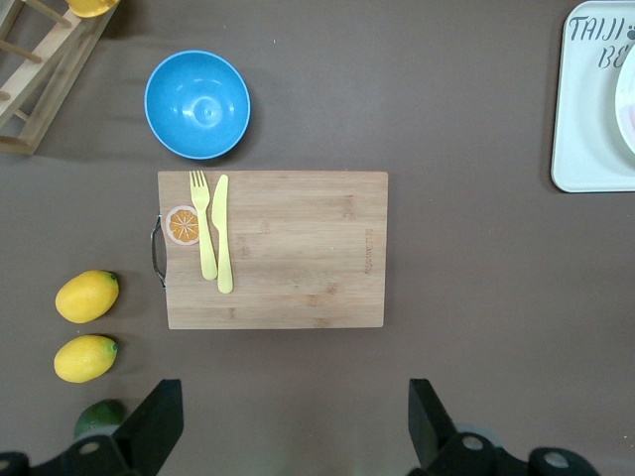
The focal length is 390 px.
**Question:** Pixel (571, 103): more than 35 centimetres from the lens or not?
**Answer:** Yes

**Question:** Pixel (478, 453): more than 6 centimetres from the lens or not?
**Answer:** Yes

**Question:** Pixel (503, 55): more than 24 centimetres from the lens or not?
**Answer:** Yes

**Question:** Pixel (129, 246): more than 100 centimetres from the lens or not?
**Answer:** No

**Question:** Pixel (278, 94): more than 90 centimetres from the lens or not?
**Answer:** No

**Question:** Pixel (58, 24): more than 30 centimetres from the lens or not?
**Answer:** Yes

